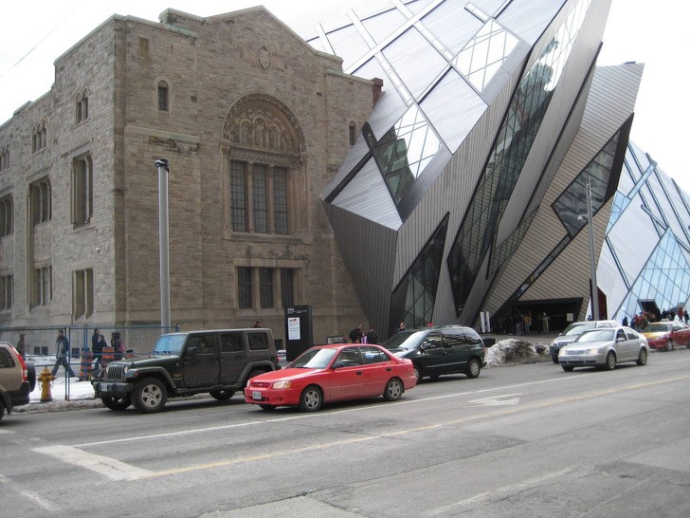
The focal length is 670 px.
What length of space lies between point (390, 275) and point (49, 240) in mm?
17830

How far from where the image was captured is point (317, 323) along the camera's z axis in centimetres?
3475

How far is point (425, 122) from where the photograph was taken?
33500 millimetres

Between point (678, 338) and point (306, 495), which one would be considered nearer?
point (306, 495)

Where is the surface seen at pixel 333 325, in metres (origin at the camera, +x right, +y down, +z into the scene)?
(-0.62, 3.48, 35.09)

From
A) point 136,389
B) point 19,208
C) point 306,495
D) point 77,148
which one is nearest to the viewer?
point 306,495

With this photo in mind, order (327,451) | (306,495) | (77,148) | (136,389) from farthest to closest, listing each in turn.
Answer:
(77,148)
(136,389)
(327,451)
(306,495)

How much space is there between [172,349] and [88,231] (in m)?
16.6

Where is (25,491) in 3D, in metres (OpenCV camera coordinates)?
(-3.45, 2.51, 7.29)

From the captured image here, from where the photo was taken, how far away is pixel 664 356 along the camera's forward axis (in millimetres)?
27766

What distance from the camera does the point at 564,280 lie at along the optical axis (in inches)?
1674

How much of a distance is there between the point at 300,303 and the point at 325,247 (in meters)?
3.35

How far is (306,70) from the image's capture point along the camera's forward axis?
35.8m

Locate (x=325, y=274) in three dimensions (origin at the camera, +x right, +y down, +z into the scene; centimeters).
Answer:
(-103, 83, 3559)

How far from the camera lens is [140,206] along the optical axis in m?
28.5

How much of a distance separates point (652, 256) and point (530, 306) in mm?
12446

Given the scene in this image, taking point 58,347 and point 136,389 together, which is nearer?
point 136,389

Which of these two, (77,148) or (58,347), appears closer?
(58,347)

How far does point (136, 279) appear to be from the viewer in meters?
28.0

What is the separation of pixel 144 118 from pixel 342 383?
63.3 feet

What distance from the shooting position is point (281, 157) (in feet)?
115

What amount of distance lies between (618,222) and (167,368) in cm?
4341

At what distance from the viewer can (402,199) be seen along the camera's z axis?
102ft
